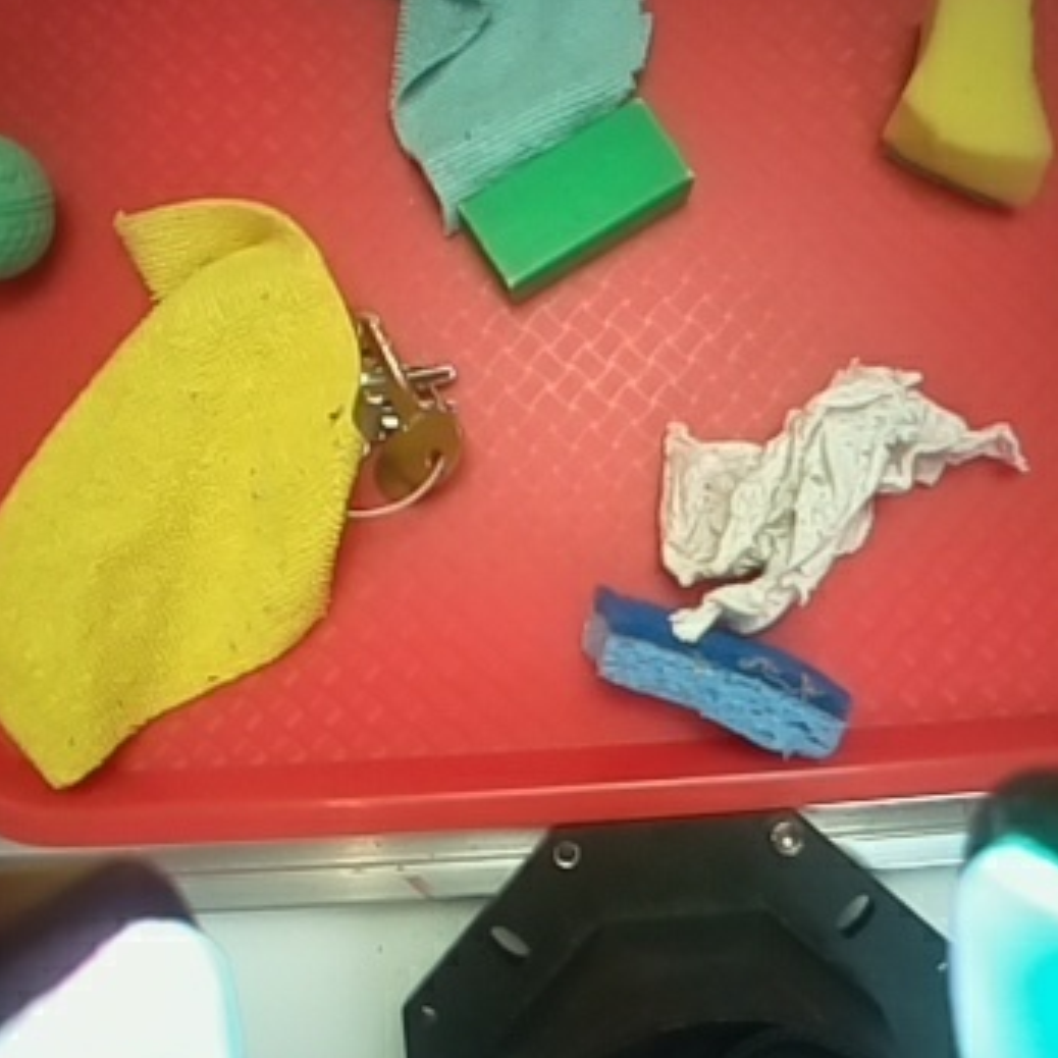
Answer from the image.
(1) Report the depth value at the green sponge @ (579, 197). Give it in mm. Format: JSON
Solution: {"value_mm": 299}
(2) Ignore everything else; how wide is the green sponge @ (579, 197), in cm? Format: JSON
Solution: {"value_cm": 3.5}
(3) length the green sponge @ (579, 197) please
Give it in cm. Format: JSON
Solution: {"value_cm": 6.6}
